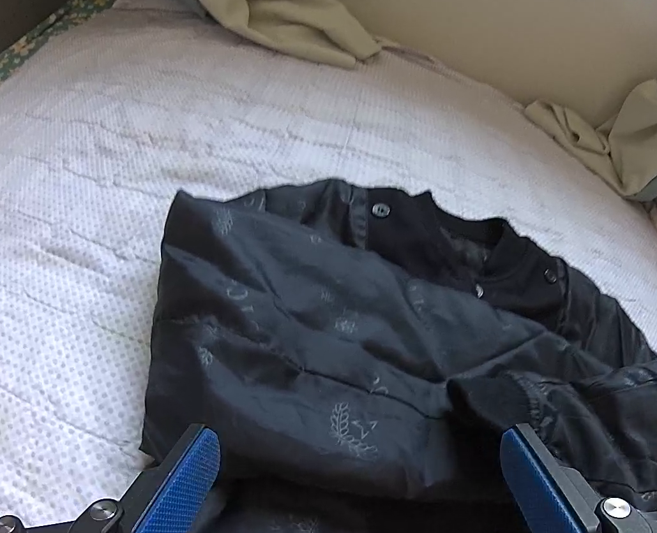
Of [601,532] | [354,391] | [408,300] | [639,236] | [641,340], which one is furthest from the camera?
[639,236]

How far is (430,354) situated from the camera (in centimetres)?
23.8

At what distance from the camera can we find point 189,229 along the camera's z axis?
0.757 feet

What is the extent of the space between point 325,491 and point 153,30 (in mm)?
732

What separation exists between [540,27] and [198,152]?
2.453ft

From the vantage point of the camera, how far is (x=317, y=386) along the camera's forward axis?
7.85 inches

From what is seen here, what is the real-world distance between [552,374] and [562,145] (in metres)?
0.659

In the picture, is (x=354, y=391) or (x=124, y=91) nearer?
(x=354, y=391)

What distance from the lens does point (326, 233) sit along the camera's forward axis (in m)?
0.309

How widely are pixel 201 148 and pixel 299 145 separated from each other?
0.354ft

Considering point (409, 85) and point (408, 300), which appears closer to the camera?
point (408, 300)

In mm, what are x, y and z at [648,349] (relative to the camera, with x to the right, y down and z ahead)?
(352, 78, 321)

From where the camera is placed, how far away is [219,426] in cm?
17.0

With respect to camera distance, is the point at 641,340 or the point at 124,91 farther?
the point at 124,91

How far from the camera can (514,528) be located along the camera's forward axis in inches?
7.30

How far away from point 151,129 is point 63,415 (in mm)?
317

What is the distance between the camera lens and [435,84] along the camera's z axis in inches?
26.69

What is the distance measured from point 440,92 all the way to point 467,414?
63.2 cm

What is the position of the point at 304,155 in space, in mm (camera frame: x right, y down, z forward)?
(-27, -122, 418)

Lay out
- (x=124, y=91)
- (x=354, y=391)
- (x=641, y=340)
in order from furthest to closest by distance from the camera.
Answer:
(x=124, y=91) > (x=641, y=340) > (x=354, y=391)

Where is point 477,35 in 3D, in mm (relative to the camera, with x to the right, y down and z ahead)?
(301, -509, 694)

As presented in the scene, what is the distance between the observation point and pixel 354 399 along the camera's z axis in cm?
19.9

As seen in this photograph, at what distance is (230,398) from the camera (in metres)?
0.179
